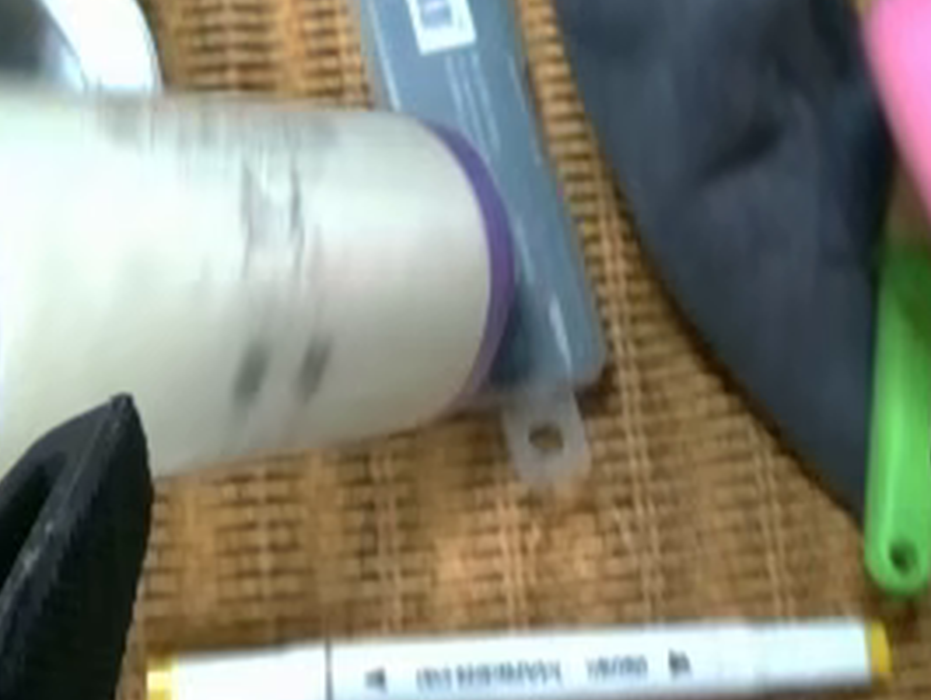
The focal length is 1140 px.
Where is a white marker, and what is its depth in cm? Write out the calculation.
Location: (579, 670)
Opposite edges: (147, 691), (885, 657)
Apparent span = sqrt((885 - 147)**2 + (691 - 657)**2) = 739 px
True span ~ 14.9 cm
Depth = focal length * true span / apparent span = 1140 * 14.9 / 739 = 23.0 cm
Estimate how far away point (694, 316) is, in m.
0.24
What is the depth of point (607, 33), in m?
0.22
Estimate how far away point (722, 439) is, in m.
0.26
